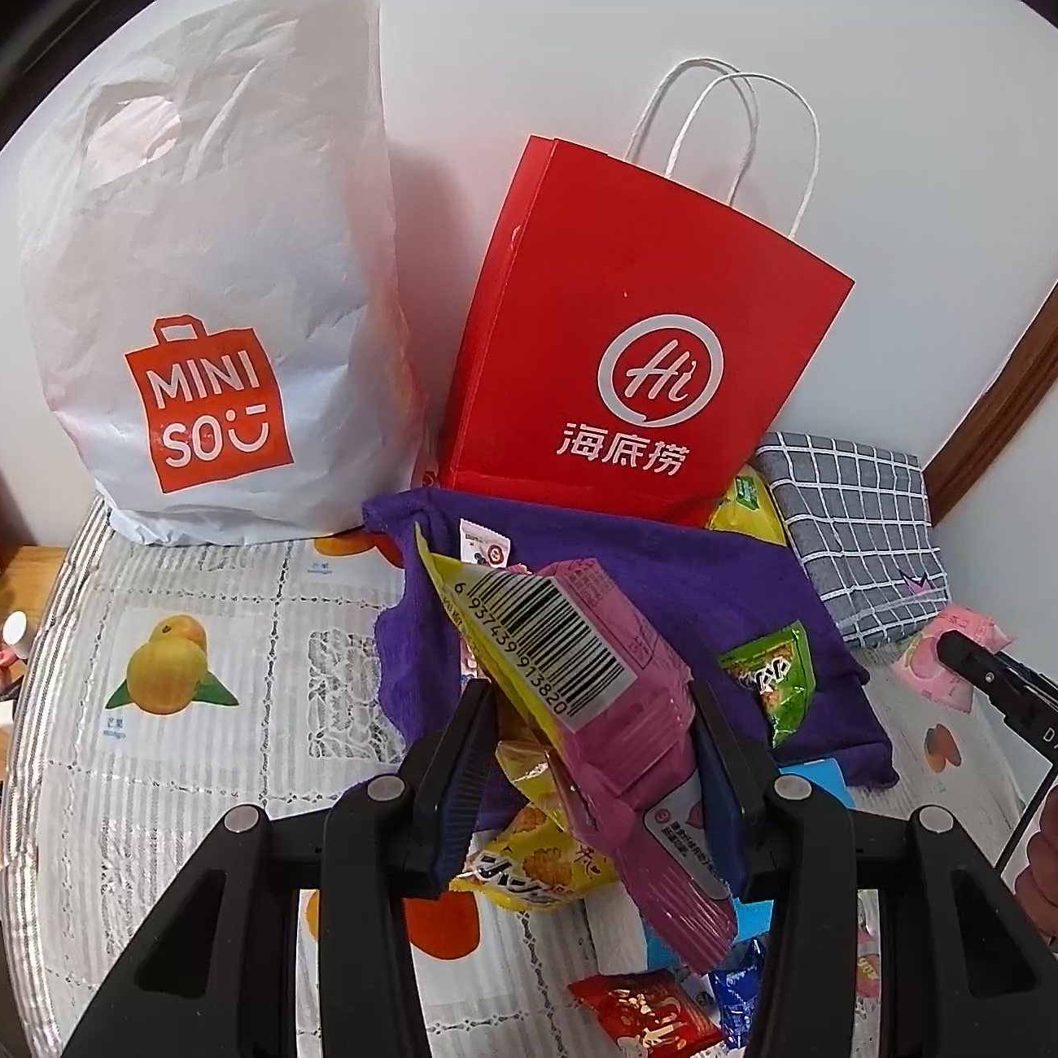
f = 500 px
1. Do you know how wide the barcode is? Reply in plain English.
A grasp on the barcode requires a jaw opening of about 1.7 centimeters.
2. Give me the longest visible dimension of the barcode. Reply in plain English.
A ruler laid along the barcode would read about 3.7 centimeters.
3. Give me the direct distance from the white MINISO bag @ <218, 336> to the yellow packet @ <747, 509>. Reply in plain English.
Measured point to point, the white MINISO bag @ <218, 336> and the yellow packet @ <747, 509> are 42.3 centimeters apart.
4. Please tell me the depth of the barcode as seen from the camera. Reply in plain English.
The distance between the lens and the barcode is 9.8 centimeters.
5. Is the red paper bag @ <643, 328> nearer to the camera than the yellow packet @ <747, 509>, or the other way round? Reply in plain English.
Comparing the yellow packet @ <747, 509> and the red paper bag @ <643, 328>, the smaller distance from the camera belongs to the red paper bag.
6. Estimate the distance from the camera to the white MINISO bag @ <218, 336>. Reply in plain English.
From the viewpoint of this photo, the white MINISO bag @ <218, 336> is 16.8 centimeters away.
